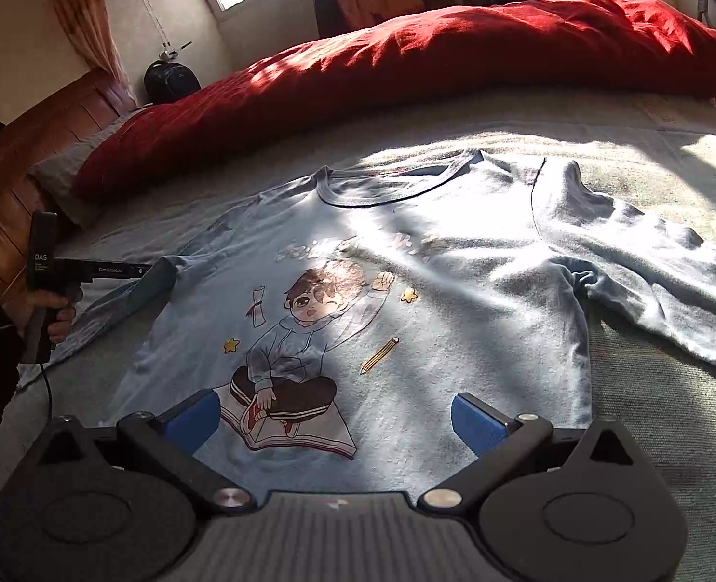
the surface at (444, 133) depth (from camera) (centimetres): 43.0
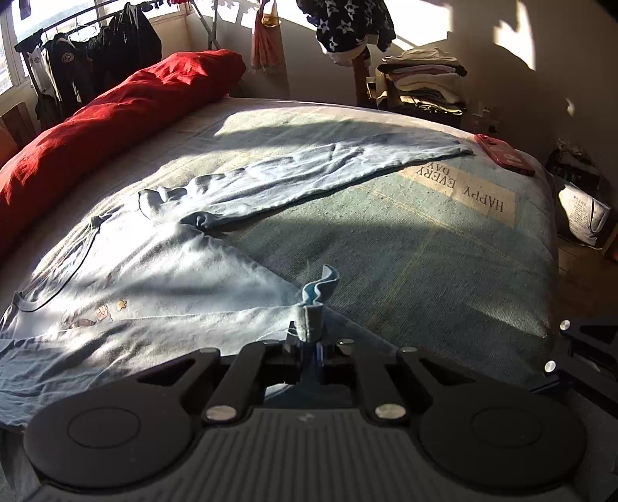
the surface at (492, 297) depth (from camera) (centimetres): 20.7
